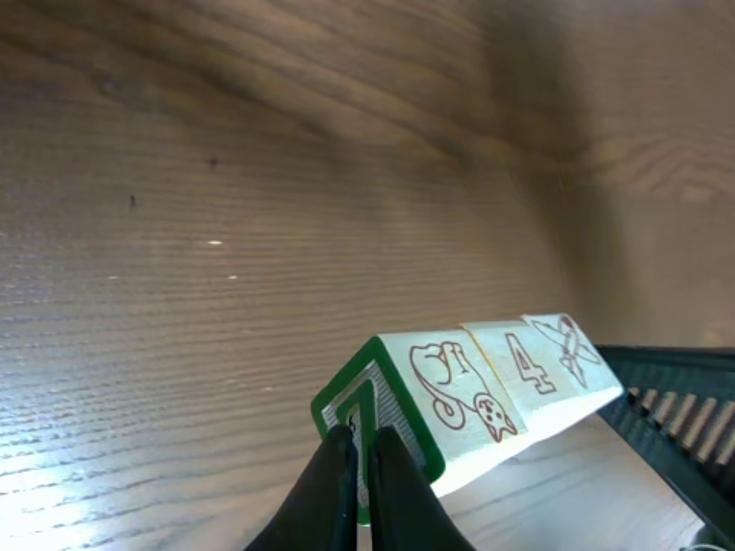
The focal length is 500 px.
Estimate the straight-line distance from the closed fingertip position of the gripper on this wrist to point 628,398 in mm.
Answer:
101

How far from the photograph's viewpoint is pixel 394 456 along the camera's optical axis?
0.08 m

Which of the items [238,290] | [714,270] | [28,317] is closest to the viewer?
[28,317]

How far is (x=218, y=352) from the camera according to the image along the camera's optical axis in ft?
0.74

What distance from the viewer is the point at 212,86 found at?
21.3cm

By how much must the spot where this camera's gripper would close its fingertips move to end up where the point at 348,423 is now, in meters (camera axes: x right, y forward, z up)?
(-0.003, 0.011, 0.002)

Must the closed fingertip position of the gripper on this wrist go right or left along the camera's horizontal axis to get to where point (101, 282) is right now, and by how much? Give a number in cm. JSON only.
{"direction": "left", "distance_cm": 10.2}

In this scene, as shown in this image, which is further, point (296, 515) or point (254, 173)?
point (254, 173)

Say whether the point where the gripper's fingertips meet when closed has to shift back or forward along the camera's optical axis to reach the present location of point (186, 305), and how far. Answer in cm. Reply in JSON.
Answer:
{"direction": "forward", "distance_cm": 11.9}

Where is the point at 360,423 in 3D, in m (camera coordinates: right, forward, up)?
(-0.001, 0.103, -0.031)

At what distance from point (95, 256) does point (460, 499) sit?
282 mm

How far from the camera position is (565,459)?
0.43m

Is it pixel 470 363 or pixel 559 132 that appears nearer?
pixel 470 363

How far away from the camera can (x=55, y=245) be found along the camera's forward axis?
18.2 centimetres

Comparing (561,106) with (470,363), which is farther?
(561,106)

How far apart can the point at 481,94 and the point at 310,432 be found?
0.768 feet

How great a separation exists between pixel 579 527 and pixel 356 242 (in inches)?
14.88

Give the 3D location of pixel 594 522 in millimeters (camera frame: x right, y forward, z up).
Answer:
(222, 482, -241)

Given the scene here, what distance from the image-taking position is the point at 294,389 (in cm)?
25.3

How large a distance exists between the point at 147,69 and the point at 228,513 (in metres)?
0.20

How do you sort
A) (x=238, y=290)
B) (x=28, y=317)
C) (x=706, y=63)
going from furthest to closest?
1. (x=706, y=63)
2. (x=238, y=290)
3. (x=28, y=317)

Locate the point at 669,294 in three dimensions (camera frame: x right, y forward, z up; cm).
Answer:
(33.4, 54.7, -2.1)

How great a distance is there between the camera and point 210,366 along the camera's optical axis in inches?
8.79

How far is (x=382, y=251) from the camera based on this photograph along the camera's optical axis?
0.28m

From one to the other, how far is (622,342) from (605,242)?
0.11 m

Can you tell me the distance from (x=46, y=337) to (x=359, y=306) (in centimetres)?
14.7

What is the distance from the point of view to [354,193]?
0.27m
